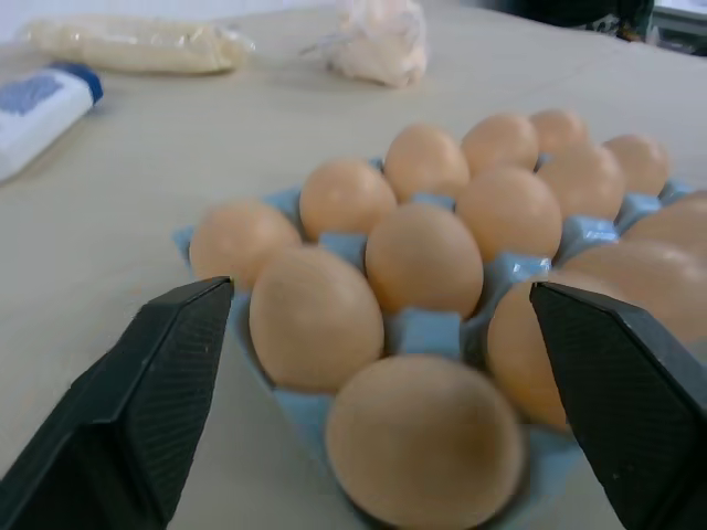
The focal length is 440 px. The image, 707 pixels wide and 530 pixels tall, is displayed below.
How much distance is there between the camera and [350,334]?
12.1cm

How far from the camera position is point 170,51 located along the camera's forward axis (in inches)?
16.03

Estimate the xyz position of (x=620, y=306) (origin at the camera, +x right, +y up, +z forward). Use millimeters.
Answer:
(47, -7, 76)

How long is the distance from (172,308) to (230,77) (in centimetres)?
39.3

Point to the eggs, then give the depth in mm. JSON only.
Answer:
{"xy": [422, 256], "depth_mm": 139}

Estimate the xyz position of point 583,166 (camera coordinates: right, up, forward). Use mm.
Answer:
(106, 46, 196)

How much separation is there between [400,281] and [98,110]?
312 mm

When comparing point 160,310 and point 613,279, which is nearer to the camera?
point 160,310

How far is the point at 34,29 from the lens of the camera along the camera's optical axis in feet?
1.36

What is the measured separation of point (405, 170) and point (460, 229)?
60 mm

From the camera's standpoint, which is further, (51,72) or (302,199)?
(51,72)

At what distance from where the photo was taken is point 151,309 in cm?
7.5

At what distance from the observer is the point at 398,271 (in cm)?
13.9

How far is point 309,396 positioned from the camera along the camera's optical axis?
11.5cm

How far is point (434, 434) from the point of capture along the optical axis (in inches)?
3.73

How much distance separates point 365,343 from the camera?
12.3 cm

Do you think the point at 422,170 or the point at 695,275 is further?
the point at 422,170

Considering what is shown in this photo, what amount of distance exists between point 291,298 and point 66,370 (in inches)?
3.75
